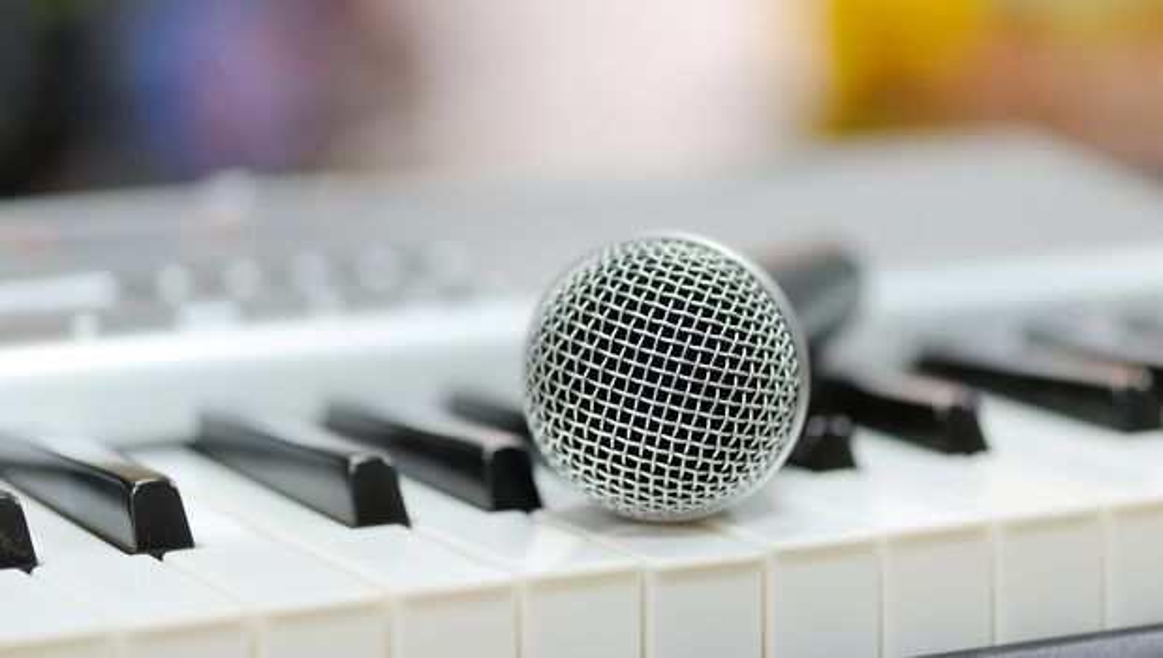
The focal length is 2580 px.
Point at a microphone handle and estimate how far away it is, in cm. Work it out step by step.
Pixel: (818, 290)
Opposite edges: (799, 252), (838, 329)
Size in pixels = sqrt((838 - 799)**2 + (329 - 252)**2) = 86 px
True size ~ 2.1 cm
Depth = focal length * true size / size in pixels = 2580 * 2.1 / 86 = 63.0 cm
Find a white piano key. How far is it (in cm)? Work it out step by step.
Pixel: (1019, 531)
Opposite edges: (868, 431), (1101, 608)
Size in pixels = sqrt((1101 - 868)**2 + (608 - 431)**2) = 293 px
True size ~ 6.0 cm
Depth = focal length * true size / size in pixels = 2580 * 6.0 / 293 = 52.8 cm
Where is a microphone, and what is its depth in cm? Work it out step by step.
Pixel: (675, 375)
Opposite edges: (536, 442), (852, 277)
Size in pixels = sqrt((852 - 536)**2 + (442 - 277)**2) = 356 px
True size ~ 7.0 cm
Depth = focal length * true size / size in pixels = 2580 * 7.0 / 356 = 50.7 cm
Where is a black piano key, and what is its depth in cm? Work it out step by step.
Pixel: (446, 454)
Opposite edges: (327, 408), (540, 497)
Size in pixels = sqrt((540 - 327)**2 + (497 - 408)**2) = 231 px
True size ~ 5.0 cm
Depth = focal length * true size / size in pixels = 2580 * 5.0 / 231 = 55.8 cm
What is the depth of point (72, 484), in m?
0.541
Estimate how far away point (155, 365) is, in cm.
62.5
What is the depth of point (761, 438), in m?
0.508
